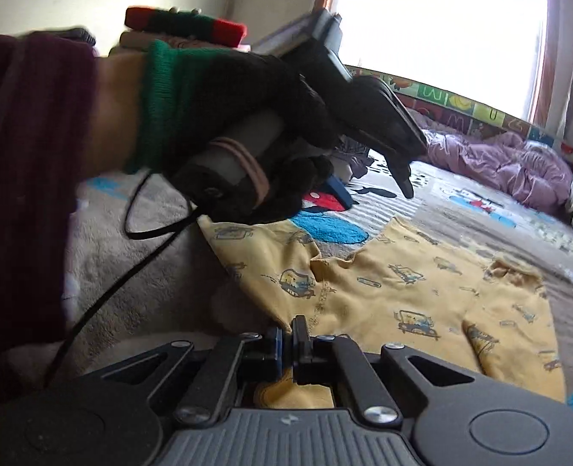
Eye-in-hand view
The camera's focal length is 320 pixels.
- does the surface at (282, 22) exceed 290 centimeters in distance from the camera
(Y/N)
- N
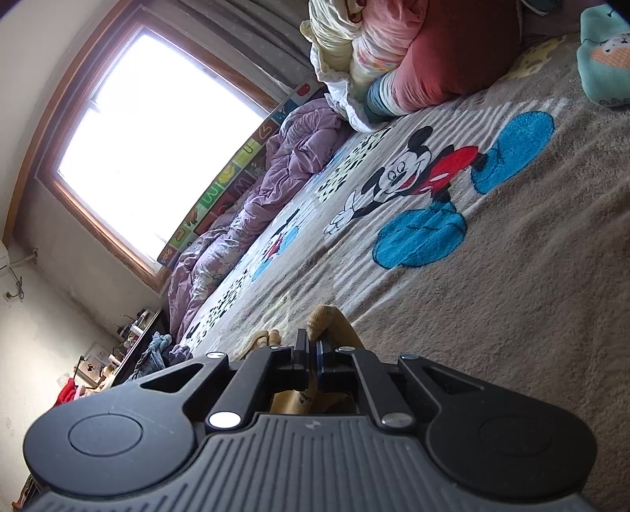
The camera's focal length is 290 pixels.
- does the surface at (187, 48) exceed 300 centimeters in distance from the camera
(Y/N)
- N
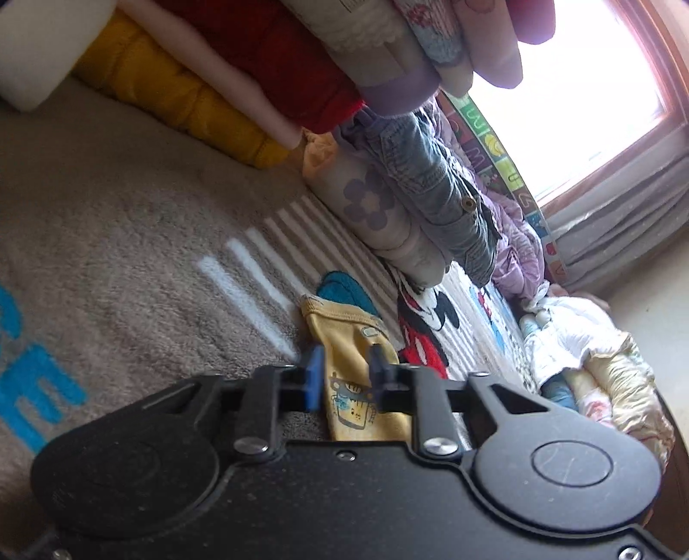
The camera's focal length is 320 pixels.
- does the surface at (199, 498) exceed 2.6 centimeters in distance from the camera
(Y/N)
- Y
